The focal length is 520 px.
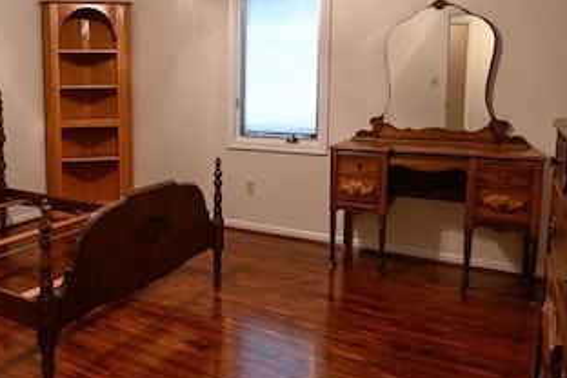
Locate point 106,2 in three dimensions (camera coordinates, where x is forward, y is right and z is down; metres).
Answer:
(4.43, -1.62, -1.71)

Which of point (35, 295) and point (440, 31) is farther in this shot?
point (440, 31)

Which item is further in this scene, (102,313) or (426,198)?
(426,198)

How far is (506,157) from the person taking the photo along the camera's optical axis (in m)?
3.30

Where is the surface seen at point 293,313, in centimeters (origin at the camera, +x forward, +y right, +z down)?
(302, 3, 69)

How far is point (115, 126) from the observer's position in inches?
183

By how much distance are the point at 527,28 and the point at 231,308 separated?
2582 mm

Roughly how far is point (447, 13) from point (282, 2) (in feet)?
4.17

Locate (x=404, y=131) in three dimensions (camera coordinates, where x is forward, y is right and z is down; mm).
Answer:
(3916, 835, -424)

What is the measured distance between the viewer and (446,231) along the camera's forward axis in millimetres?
3952

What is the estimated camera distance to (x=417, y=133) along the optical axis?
3882 mm

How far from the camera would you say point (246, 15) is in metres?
4.35

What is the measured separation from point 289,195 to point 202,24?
1683mm

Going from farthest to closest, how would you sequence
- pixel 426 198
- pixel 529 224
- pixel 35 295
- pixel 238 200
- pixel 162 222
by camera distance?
pixel 238 200, pixel 426 198, pixel 529 224, pixel 162 222, pixel 35 295

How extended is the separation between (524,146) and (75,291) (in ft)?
9.60

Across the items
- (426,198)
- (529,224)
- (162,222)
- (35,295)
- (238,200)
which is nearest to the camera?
(35,295)

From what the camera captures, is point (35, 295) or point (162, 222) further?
point (162, 222)

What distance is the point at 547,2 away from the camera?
3503mm

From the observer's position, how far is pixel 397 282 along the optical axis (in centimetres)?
358

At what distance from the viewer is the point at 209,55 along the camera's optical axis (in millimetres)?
4468

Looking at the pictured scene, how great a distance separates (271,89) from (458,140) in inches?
59.0

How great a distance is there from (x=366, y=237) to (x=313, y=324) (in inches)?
54.4

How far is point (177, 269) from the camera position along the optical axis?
3174 millimetres
